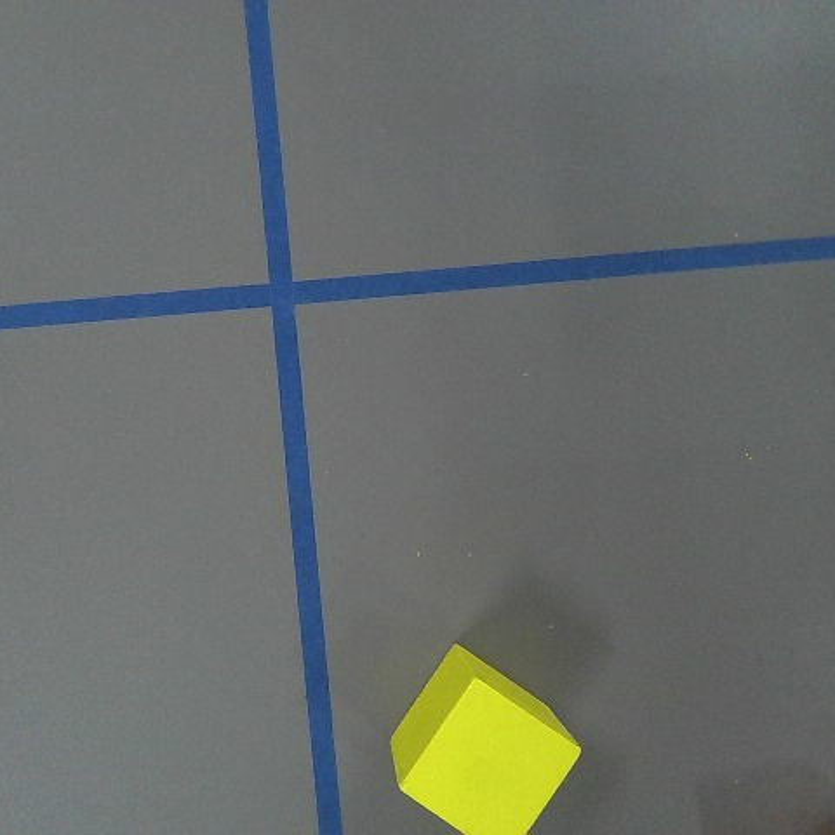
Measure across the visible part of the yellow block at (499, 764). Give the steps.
True span ≈ 6.6 cm
Edge pixels: (411, 704), (550, 800)
Span in pixels = √((550 − 411)² + (800 − 704)²) = 169 px
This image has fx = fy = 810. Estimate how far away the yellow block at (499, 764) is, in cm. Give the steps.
Distance from the camera = focal length × true span ÷ span in pixels = 810 × 6.6 ÷ 169 = 31.6 cm
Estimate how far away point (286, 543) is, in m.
0.345
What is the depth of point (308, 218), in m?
0.345
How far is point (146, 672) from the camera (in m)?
0.343
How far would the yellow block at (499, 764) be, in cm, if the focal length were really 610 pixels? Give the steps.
Distance from the camera = focal length × true span ÷ span in pixels = 610 × 6.6 ÷ 169 = 23.8 cm
